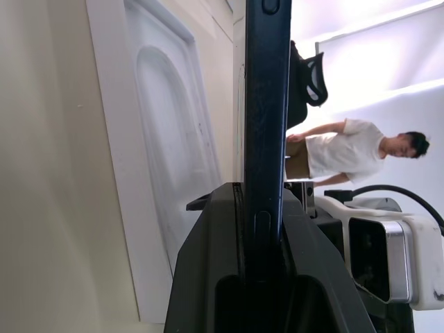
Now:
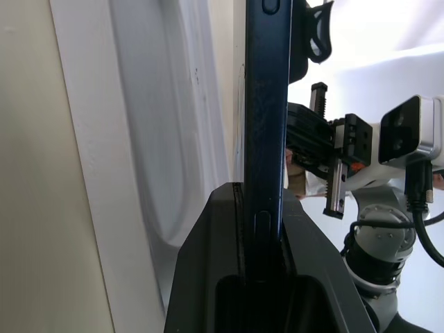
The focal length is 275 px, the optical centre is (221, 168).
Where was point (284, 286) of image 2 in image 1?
on the gripper
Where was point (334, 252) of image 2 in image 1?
on the gripper
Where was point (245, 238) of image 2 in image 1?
on the gripper
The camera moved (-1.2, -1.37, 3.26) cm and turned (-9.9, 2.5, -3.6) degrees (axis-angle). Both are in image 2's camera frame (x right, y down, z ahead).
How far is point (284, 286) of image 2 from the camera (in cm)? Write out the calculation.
Same point in image 1: it moves with the camera, so can't triangulate
Depth by eye ≈ 6.1 cm
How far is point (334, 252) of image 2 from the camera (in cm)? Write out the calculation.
Same point in image 1: it moves with the camera, so can't triangulate
Depth by eye ≈ 6.5 cm
